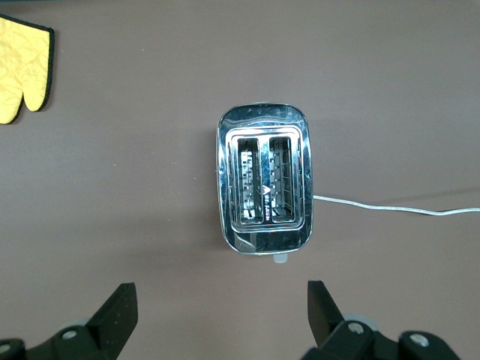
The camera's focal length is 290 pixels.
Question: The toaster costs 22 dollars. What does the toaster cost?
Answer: The toaster costs 22 dollars.

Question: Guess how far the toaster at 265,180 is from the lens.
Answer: The distance from the camera to the toaster at 265,180 is 472 millimetres.

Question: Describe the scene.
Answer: A shiny metal toaster with two slots sits on a plain grey-brown surface, with a white cord running off to the right. Part of a yellow mitt with dark trim shows at the top left. Black gripper parts are visible along the bottom edge.

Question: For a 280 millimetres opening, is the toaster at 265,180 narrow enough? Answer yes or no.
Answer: yes

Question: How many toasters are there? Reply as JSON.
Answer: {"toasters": 1}

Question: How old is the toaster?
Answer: Can't tell from the photo.

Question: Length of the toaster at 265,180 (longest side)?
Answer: The longest measurement of the toaster at 265,180 is around 246 millimetres.

